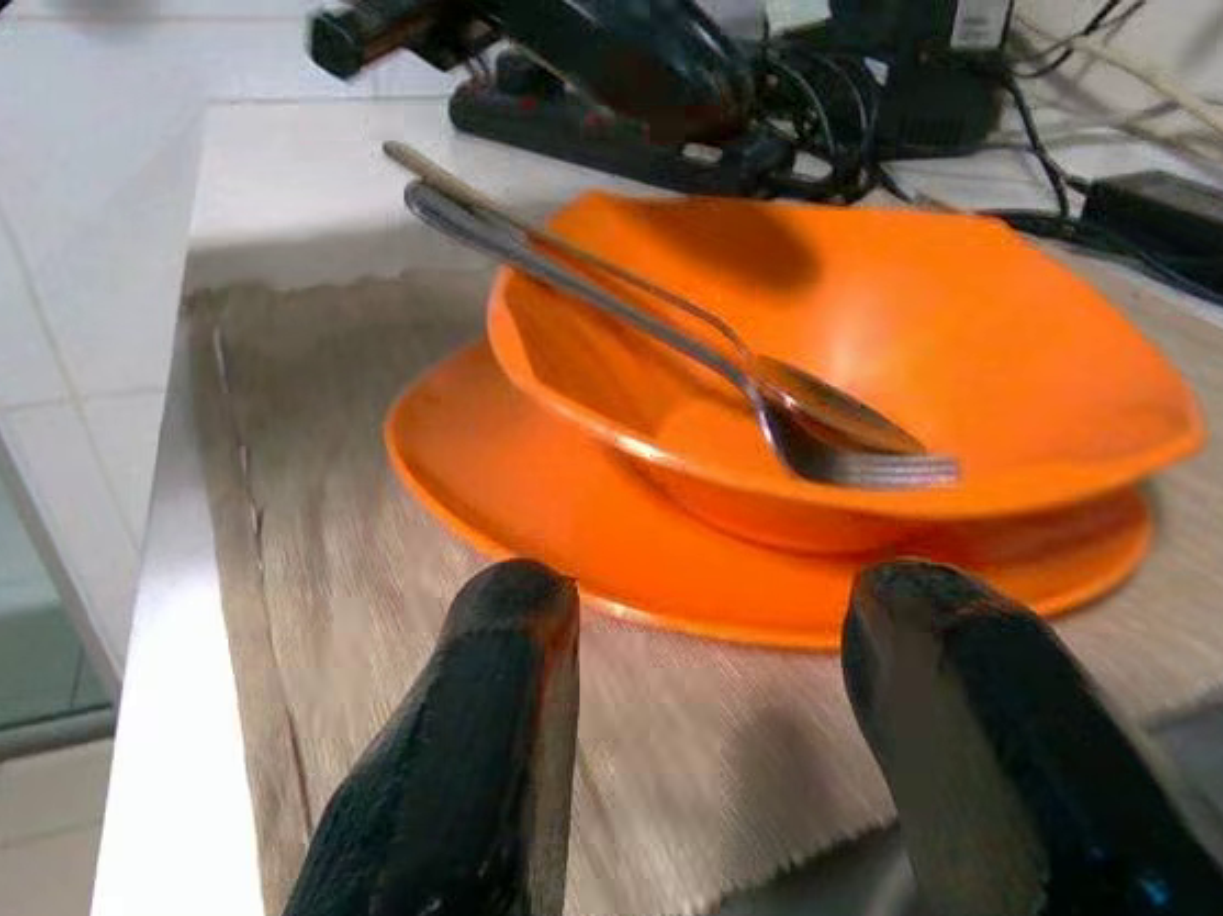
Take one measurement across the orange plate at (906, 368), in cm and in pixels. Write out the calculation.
Real size ≈ 18.0 cm
Edge pixels: (497, 352), (1182, 379)
Size in pixels = √((1182 - 497)² + (379 - 352)²) = 686 px
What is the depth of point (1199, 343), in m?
0.40
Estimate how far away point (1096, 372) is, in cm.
25.6
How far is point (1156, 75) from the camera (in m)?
0.55
